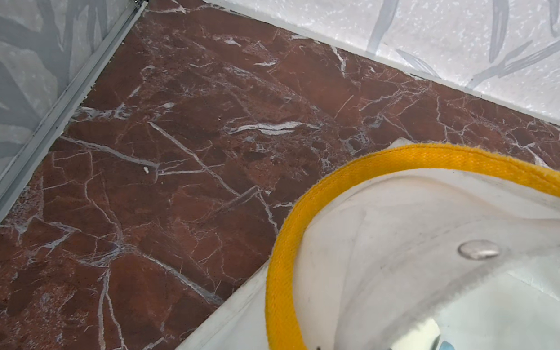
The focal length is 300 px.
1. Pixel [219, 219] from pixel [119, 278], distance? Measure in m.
The distance is about 0.105 m.
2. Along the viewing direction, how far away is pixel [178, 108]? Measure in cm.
42.3 cm.
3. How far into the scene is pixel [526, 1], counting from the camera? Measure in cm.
Looks like 40.9 cm.
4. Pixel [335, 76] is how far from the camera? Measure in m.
About 0.484 m from the camera.
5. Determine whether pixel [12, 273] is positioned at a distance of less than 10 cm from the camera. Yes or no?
no
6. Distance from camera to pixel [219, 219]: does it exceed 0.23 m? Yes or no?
yes
